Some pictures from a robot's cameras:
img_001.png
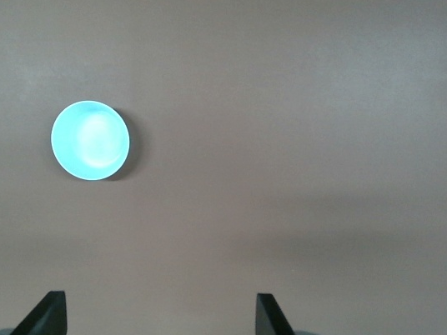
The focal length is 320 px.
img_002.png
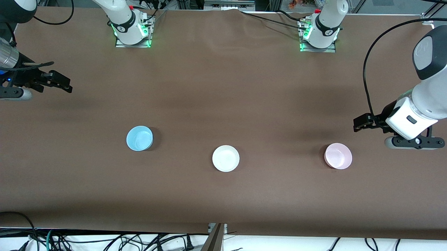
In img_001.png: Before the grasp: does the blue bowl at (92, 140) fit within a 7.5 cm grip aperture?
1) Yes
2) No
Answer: 2)
